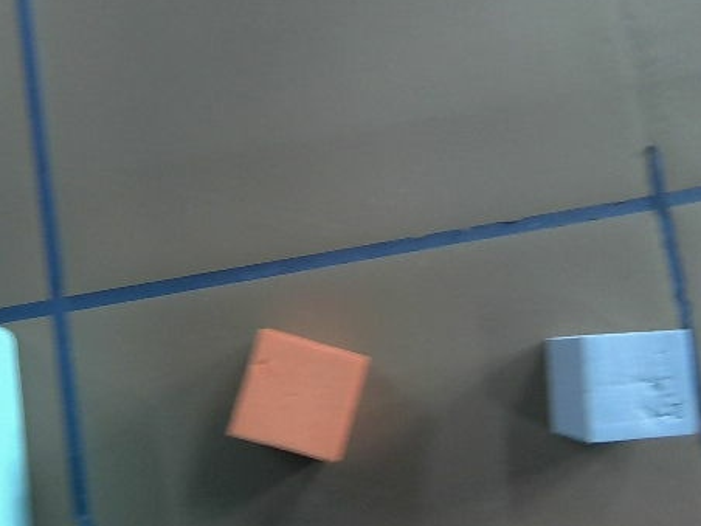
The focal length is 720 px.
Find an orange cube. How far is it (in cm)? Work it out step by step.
Location: (301, 387)
Endpoints: (244, 380), (355, 411)
Size in the image = sqrt((355 - 244)^2 + (411 - 380)^2) = 115 px
Real size: about 6.4 cm
Distance from the camera = focal length * real size / size in the image = 720 * 6.4 / 115 = 40.1 cm
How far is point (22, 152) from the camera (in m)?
0.47
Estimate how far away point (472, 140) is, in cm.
48.2
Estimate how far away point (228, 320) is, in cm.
46.2
